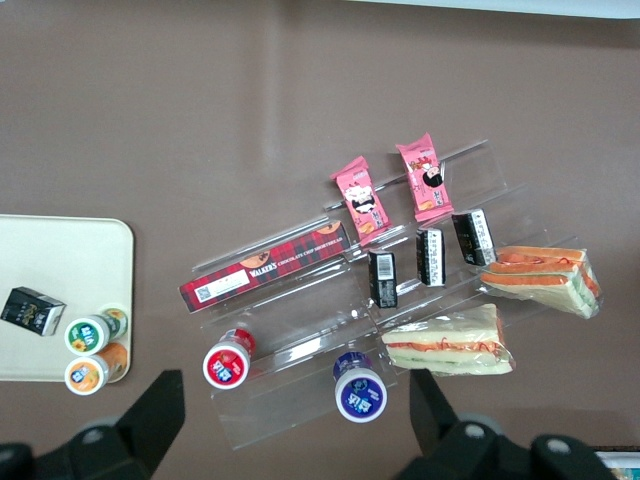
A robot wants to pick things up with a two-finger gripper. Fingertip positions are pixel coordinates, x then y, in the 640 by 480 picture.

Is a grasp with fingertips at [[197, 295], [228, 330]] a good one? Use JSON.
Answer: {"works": false, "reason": "finger_hits_object"}

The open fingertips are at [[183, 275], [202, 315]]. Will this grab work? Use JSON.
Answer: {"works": false, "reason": "off_balance"}

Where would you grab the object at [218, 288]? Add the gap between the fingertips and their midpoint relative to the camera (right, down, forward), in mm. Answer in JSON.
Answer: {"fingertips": [[258, 245], [275, 285]], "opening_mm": 62, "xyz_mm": [-82, 36, 552]}

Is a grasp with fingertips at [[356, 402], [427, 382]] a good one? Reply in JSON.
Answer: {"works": false, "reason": "finger_hits_object"}

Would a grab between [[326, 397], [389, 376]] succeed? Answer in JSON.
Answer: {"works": true}

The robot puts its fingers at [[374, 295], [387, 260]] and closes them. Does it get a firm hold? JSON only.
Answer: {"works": false, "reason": "too_narrow"}

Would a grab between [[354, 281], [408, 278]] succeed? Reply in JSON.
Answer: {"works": true}

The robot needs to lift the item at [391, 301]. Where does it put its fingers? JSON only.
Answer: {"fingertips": [[362, 279], [399, 275]]}

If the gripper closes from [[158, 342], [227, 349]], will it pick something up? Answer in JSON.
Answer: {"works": false, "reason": "finger_hits_object"}

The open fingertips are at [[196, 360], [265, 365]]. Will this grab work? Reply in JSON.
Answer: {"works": true}

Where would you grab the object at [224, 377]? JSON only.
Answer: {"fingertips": [[205, 344], [256, 373]]}

